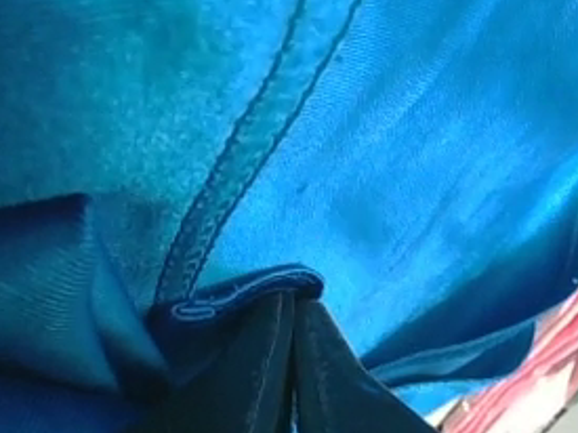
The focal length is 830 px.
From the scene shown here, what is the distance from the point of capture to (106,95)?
8.6 centimetres

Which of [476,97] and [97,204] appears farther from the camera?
[476,97]

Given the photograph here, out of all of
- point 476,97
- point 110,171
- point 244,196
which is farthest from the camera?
point 476,97

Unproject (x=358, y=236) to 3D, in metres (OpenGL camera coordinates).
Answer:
(0.013, -0.004, -0.156)

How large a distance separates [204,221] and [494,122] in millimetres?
74

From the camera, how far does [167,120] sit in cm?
9.5

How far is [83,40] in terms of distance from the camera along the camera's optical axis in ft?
0.263

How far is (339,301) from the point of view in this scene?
0.172 m

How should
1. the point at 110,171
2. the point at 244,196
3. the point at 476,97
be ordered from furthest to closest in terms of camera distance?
1. the point at 476,97
2. the point at 244,196
3. the point at 110,171

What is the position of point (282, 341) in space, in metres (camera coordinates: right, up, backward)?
(-0.001, -0.018, -0.117)

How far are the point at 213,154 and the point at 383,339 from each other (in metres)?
0.117

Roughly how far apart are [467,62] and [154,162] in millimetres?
66

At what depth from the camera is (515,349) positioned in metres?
0.262

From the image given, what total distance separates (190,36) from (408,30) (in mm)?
44

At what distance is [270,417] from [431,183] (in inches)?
3.27

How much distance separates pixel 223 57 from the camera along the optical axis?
0.095 meters

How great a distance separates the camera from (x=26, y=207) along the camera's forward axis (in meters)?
0.088

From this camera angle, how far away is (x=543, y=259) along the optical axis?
0.244 metres

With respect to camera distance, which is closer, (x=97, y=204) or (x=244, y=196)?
(x=97, y=204)

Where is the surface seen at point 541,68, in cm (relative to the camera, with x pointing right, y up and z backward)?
(5.0, 3.0, -16.4)

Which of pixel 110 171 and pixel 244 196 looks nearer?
pixel 110 171

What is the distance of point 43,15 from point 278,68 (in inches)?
1.42

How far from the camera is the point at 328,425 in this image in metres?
0.086
